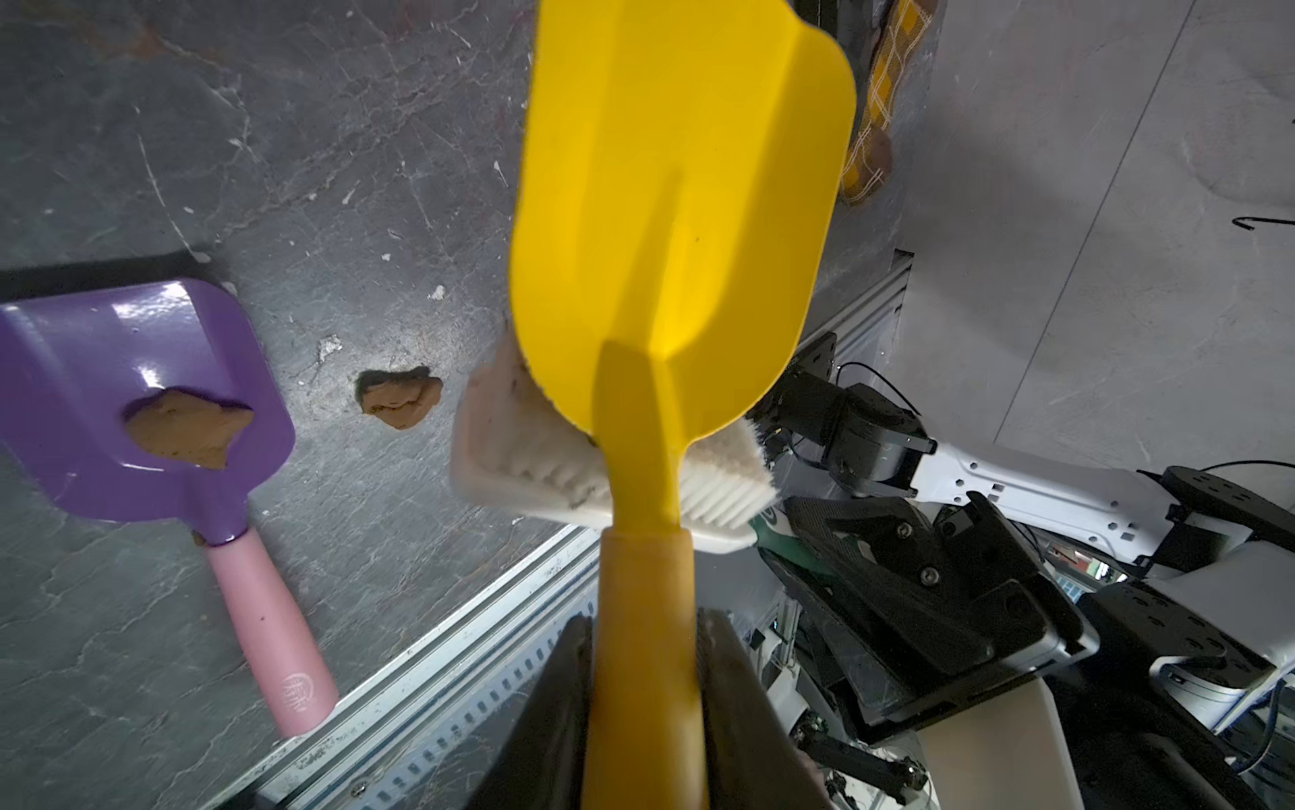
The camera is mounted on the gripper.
Operator: Knock the purple trowel at (132,335) into the yellow hand trowel at (695,102): which way does the yellow hand trowel at (695,102) go on camera, left or right?
Robot: right
Operator: Scanning sideways across the image, starting from which edge, right or left, would the pink handle turn up later?
Robot: right
Operator: If a scanner bar swept this photo starting at its right side, which would it pass over sooner, the yellow hand trowel at (695,102) or the pink handle?
Robot: the yellow hand trowel
Operator: Which way, right or left, is the wrong direction to pan the camera to centre the purple trowel at (132,335)?
Robot: right
Operator: Flicking between left and right images of a stereo camera here, which would appear to jump more: the pink handle or the yellow hand trowel at (695,102)?
Robot: the yellow hand trowel
